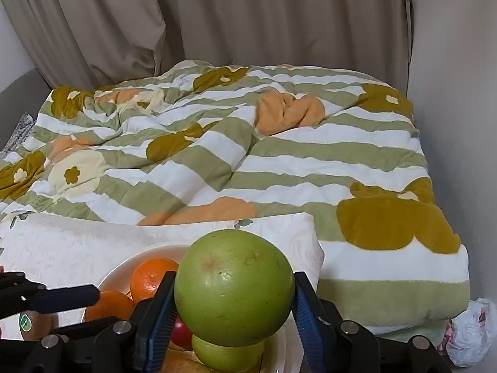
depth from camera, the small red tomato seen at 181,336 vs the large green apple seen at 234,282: farther
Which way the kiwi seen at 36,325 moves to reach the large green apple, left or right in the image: right.
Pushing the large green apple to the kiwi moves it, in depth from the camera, farther
